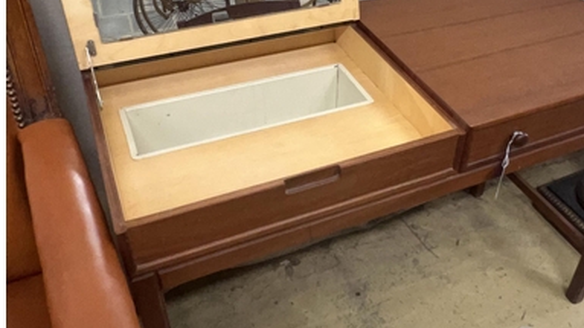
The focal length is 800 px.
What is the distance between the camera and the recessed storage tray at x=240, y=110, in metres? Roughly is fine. 1.33m
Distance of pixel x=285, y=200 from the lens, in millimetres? 1076mm
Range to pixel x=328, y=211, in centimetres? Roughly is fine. 112cm
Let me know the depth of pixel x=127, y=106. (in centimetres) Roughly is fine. 123cm
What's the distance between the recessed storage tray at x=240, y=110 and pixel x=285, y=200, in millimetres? 300mm
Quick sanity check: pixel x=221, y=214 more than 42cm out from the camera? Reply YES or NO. YES
